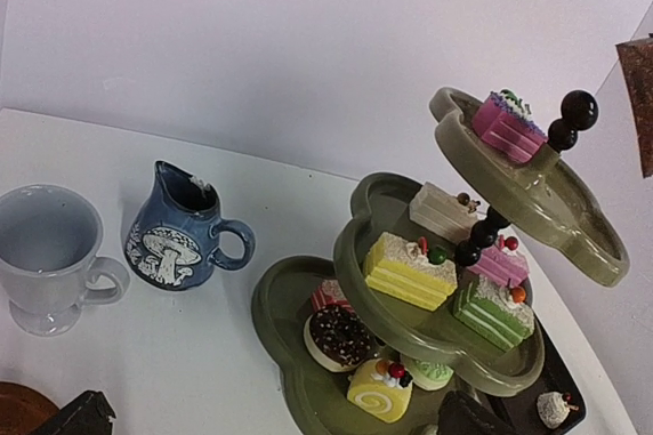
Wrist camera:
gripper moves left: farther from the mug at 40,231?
no

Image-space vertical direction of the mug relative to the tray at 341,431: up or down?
up

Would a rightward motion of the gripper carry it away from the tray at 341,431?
no

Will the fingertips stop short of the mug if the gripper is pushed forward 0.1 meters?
yes

